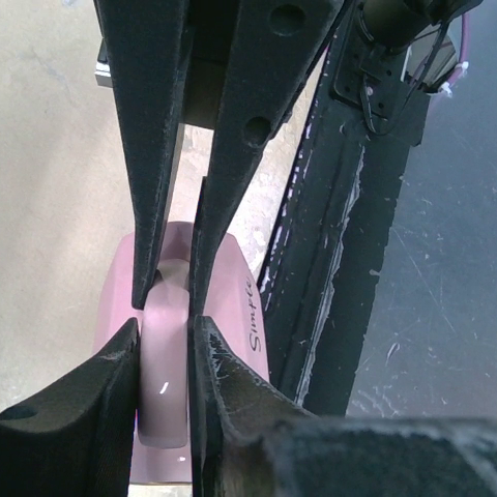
If this photo were rotated a quarter turn clockwise, which part would the pink mug end up in, top or bottom?
1: bottom
2: top
Answer:
2
If the pink mug were slid sideways to the farther side edge of the photo, which edge would it reach, right or left?
1: left
2: right
Answer:
2
